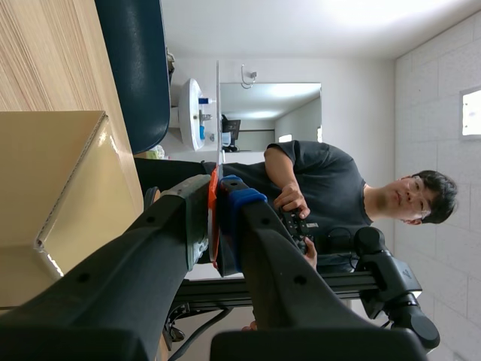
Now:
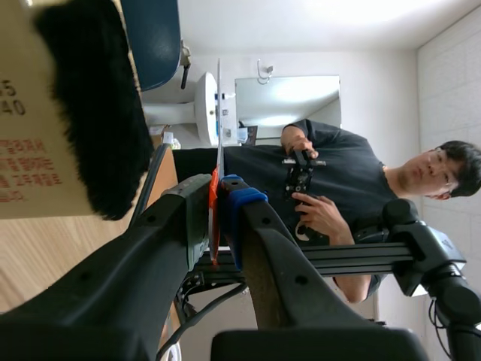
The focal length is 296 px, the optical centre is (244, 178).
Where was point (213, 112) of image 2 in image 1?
[196, 117]
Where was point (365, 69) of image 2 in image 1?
[346, 77]
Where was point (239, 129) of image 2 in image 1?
[222, 134]
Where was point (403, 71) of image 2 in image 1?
[382, 80]
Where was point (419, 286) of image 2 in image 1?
[381, 312]
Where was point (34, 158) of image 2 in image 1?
out of view
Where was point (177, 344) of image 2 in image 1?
out of view
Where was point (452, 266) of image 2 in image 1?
[409, 295]
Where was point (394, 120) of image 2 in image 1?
[372, 128]
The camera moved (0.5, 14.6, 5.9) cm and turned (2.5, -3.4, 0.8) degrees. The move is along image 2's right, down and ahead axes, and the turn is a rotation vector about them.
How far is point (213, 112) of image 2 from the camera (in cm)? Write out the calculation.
Match in image 1: (196, 117)
Lens distortion: small
Without the rotation = (196, 117) rotated by (-2.5, 3.4, -0.8) degrees = (213, 131)
Parallax in y = 131 - 112 = 19 px
Pixels from centre = 131 - 178 = -47 px
Depth = (focal length * move down - pixels from centre * move ahead) / parallax = (296 * 14.6 - (-47) * 5.9) / 19 = (4321.6 - (-277.3)) / 19 = 4598.9 / 19 = 242.0 cm
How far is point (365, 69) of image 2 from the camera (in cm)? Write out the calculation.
Match in image 1: (346, 77)
Lens distortion: small
Without the rotation = (346, 77) rotated by (-2.5, 3.4, -0.8) degrees = (363, 88)
Parallax in y = 88 - 69 = 19 px
Pixels from centre = 88 - 178 = -90 px
Depth = (focal length * move down - pixels from centre * move ahead) / parallax = (296 * 14.6 - (-90) * 5.9) / 19 = (4321.6 - (-531)) / 19 = 4852.6 / 19 = 255.4 cm
